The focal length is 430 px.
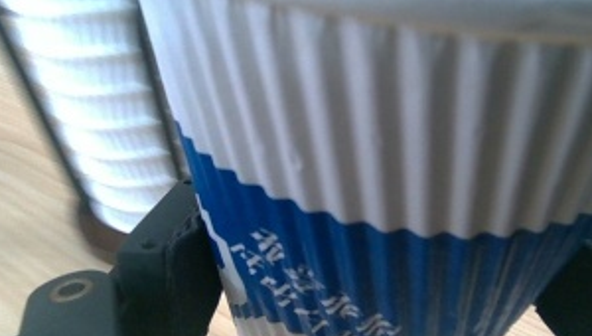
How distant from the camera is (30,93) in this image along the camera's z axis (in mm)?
187

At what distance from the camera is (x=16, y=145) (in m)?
0.308

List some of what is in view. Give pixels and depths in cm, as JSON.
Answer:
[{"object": "cup", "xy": [409, 180], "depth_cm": 4.6}]

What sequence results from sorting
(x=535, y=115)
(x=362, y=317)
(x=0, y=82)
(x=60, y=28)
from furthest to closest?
(x=0, y=82)
(x=60, y=28)
(x=362, y=317)
(x=535, y=115)

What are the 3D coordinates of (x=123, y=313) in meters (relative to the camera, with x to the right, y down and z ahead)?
(-0.026, 0.022, 0.067)

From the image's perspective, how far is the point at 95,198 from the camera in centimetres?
20.8

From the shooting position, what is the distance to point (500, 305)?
0.199 feet

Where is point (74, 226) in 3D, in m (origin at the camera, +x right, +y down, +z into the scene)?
(-0.118, 0.031, 0.239)

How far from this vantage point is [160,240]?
7.1 centimetres

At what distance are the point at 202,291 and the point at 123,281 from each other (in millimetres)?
13

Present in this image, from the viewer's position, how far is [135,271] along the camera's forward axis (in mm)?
70

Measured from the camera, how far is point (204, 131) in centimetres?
5.3

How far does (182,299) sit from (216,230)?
15 mm

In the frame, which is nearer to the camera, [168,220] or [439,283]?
[439,283]

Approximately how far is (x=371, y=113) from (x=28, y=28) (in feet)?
0.512

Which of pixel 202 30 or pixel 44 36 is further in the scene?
pixel 44 36

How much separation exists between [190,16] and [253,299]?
0.044 m

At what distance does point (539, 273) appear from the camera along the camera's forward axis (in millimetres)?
59
